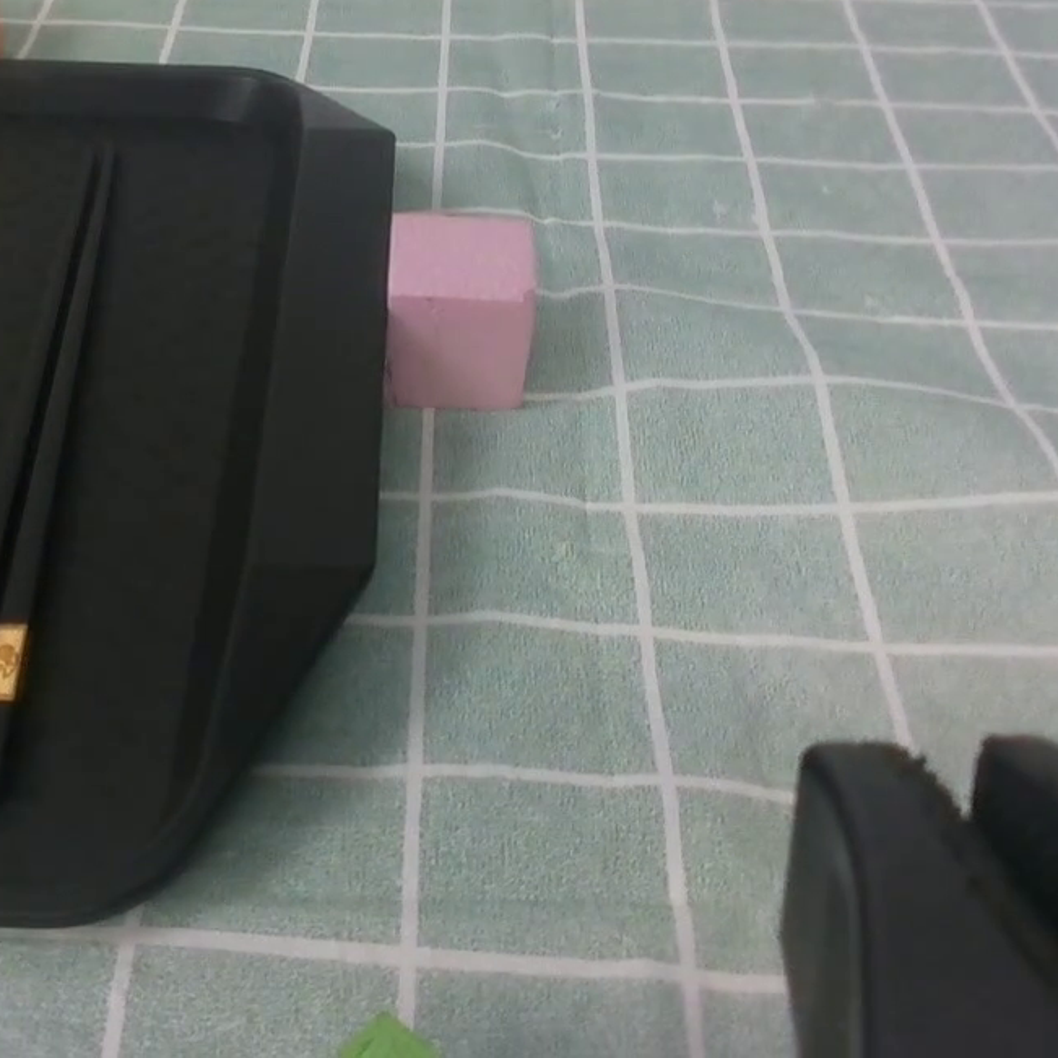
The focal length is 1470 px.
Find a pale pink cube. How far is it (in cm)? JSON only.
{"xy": [463, 288], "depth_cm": 34.4}
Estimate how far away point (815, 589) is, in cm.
31.2
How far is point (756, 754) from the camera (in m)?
0.280
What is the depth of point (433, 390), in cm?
35.8
